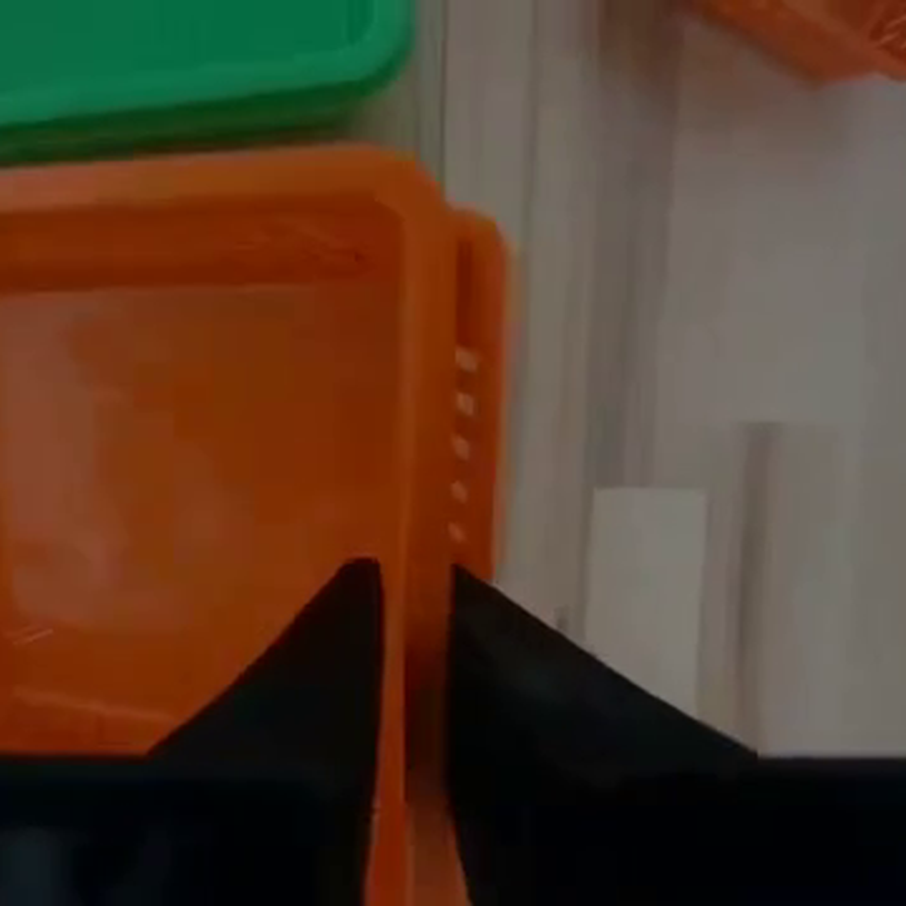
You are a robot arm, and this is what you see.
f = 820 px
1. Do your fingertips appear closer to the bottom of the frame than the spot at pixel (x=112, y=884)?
no
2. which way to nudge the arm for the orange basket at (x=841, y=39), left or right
right
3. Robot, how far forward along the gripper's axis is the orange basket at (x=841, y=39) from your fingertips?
~16.3 cm
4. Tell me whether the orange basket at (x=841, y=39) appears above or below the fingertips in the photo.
above
